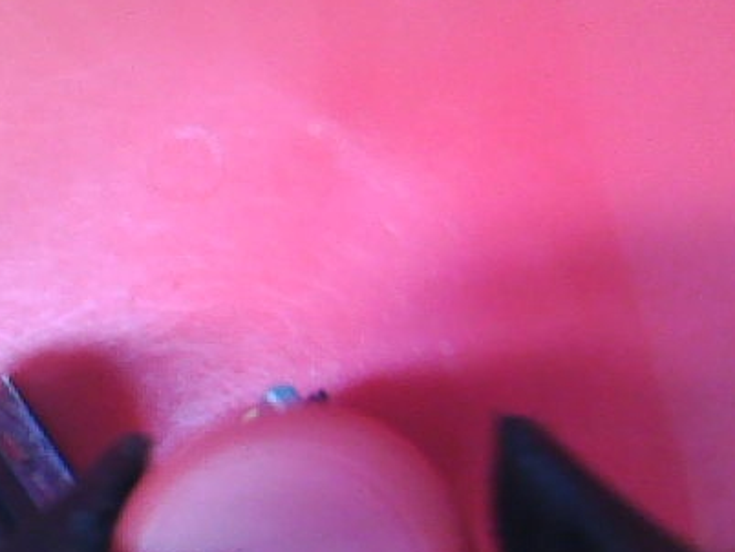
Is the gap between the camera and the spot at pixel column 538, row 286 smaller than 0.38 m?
Yes

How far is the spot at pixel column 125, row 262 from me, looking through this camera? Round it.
0.17 m

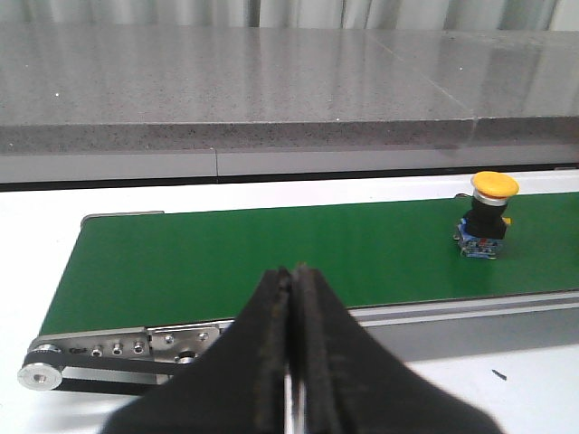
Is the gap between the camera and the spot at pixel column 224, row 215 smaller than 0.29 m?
No

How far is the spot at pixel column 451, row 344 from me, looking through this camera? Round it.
0.41 m

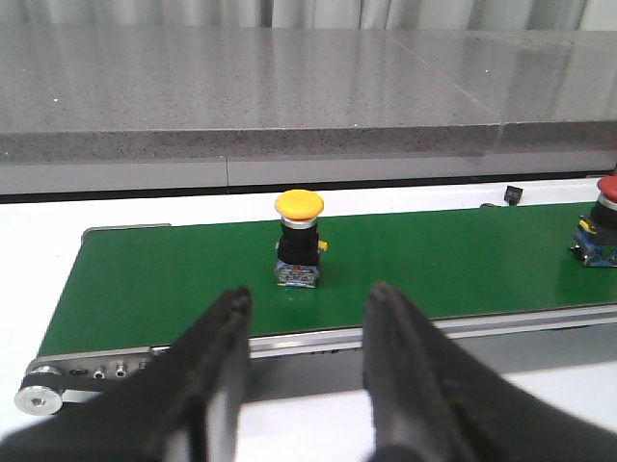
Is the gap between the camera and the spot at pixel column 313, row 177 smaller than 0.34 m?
No

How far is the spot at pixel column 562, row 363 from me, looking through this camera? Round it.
0.42 m

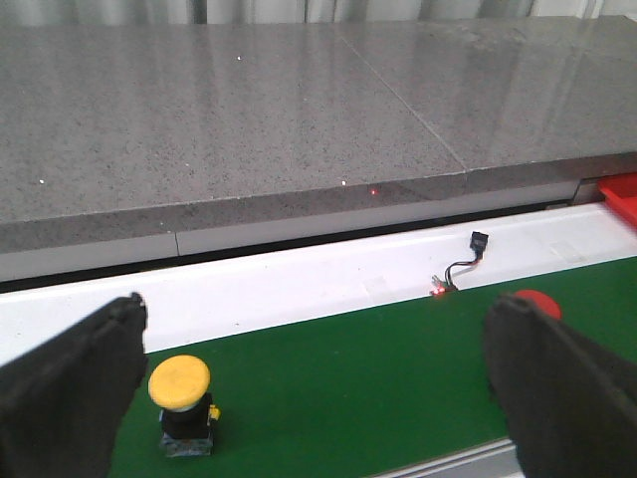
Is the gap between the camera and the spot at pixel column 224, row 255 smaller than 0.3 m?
No

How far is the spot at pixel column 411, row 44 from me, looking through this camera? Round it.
1.03 m

